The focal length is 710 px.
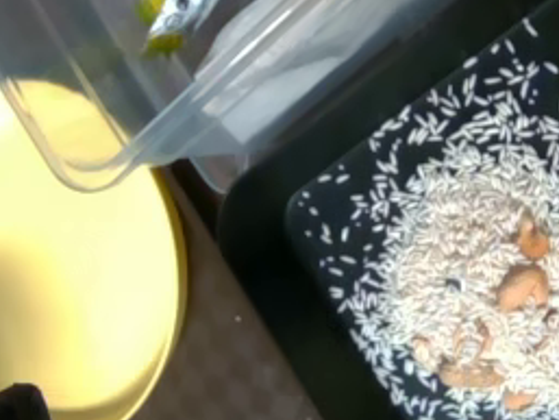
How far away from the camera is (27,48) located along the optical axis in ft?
0.885

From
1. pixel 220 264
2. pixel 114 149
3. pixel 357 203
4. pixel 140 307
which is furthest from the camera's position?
pixel 140 307

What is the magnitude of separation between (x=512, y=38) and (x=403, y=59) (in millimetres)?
45

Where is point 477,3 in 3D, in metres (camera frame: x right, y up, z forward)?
(0.079, 0.082, 0.271)

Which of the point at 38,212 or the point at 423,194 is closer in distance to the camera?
the point at 423,194

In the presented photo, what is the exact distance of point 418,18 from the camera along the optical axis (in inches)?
10.94

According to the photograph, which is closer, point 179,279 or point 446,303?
point 446,303

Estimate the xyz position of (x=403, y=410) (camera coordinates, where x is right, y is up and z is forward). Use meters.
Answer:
(0.055, -0.087, 0.305)

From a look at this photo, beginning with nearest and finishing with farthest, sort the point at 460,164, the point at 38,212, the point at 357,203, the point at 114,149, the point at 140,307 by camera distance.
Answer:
1. the point at 114,149
2. the point at 460,164
3. the point at 357,203
4. the point at 140,307
5. the point at 38,212

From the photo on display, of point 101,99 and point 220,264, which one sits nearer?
point 101,99

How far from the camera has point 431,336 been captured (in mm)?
294

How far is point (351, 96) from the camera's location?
29.6 cm

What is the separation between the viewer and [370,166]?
30.3 centimetres

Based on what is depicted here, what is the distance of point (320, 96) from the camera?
11.80 inches

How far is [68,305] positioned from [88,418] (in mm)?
59

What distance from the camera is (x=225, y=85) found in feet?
0.762

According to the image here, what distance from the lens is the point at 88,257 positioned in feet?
1.239

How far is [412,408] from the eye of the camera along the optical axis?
11.94 inches

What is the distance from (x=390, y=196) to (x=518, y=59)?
7.8cm

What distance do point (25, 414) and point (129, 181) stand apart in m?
0.270

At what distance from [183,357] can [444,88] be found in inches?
7.14

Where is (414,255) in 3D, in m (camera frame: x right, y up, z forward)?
(0.058, -0.019, 0.295)

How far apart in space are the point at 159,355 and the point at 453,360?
14.5cm
